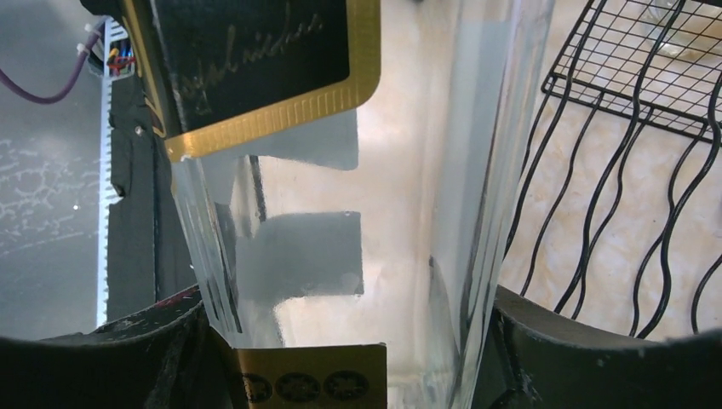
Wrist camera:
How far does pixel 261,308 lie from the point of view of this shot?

~76 millimeters

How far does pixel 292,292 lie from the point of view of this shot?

~75 millimeters

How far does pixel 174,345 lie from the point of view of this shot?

~67 millimeters

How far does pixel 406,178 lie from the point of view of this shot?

~67 millimeters

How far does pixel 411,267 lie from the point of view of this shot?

~74 millimeters

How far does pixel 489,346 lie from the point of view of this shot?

~80 millimeters

